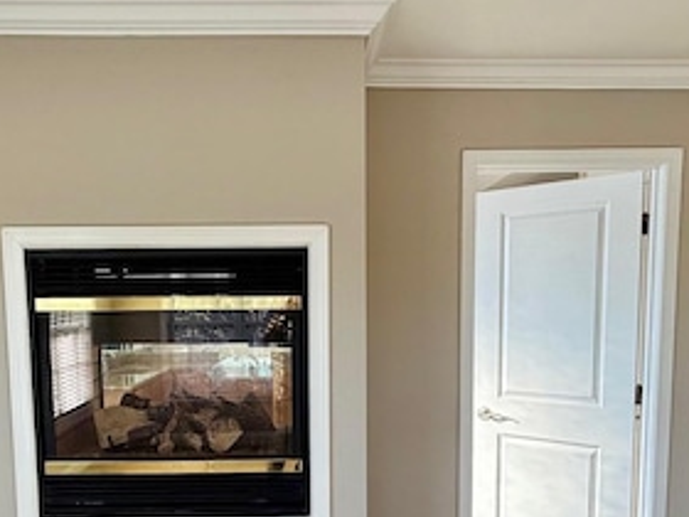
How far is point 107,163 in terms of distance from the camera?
7.03 ft

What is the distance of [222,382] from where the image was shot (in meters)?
2.17

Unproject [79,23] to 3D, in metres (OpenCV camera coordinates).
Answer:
(-0.82, -0.70, 2.15)

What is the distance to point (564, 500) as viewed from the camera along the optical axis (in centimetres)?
297

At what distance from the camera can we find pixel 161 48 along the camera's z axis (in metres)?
2.19

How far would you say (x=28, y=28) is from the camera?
2145mm

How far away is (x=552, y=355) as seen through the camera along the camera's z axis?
3.04m

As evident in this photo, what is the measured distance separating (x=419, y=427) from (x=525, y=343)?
764 millimetres

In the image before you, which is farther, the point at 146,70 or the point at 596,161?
the point at 596,161

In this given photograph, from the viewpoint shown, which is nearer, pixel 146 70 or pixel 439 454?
pixel 146 70

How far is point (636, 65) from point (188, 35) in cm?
169

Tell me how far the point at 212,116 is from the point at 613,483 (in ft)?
7.32

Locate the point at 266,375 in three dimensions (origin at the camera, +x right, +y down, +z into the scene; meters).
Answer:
(-0.26, 0.40, 2.17)

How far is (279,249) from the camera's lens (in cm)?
216

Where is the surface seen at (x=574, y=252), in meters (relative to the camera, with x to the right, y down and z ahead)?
(1.00, 0.00, 3.01)

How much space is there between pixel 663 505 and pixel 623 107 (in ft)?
5.32

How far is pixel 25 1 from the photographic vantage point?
2.10 metres

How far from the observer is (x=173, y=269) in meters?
2.13

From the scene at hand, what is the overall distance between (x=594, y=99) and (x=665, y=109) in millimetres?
283

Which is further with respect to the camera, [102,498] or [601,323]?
[601,323]

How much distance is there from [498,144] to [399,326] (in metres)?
0.81
